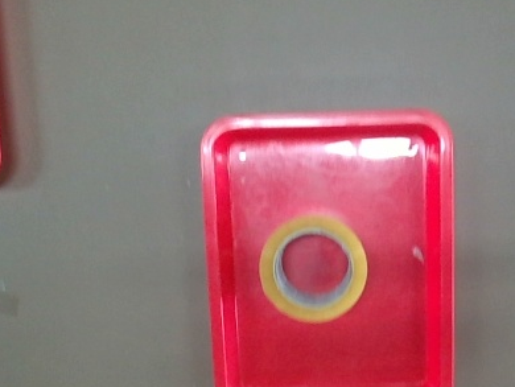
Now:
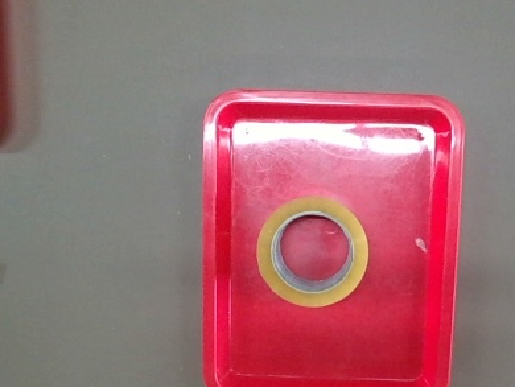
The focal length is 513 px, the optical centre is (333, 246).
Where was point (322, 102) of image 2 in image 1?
[313, 123]
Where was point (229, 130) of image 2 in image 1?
[225, 155]
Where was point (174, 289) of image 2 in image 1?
[182, 312]
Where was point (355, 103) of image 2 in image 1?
[345, 122]
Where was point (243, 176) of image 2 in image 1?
[242, 199]
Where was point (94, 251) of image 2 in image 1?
[102, 279]
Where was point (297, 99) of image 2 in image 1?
[289, 122]
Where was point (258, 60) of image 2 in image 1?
[249, 85]
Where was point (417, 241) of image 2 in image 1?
[414, 250]
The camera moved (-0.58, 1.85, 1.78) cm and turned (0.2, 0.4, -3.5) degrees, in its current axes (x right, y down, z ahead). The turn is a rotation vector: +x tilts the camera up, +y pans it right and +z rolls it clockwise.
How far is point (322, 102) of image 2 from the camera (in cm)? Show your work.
In image 1: (313, 123)
Lens distortion: small
Without the rotation = (313, 123) rotated by (-0.2, -0.4, 3.5) degrees = (317, 124)
Disparity in y = 124 - 102 = 22 px
Pixels from centre = 124 - 246 = -122 px
Depth = (focal length · move down - pixels from centre · move ahead) / disparity = (513 · 1.85 - (-122) · 1.78) / 22 = (949.05 - (-217.16)) / 22 = 1166.21 / 22 = 53.0 cm
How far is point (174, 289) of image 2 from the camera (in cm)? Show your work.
In image 1: (182, 312)
Lens distortion: small
Without the rotation = (182, 312) rotated by (-0.2, -0.4, 3.5) degrees = (174, 304)
Disparity in y = 304 - 289 = 15 px
Pixels from centre = 304 - 246 = 58 px
Depth = (focal length · move down - pixels from centre · move ahead) / disparity = (513 · 1.85 - 58 · 1.78) / 15 = (949.05 - 103.24) / 15 = 845.81 / 15 = 56.4 cm
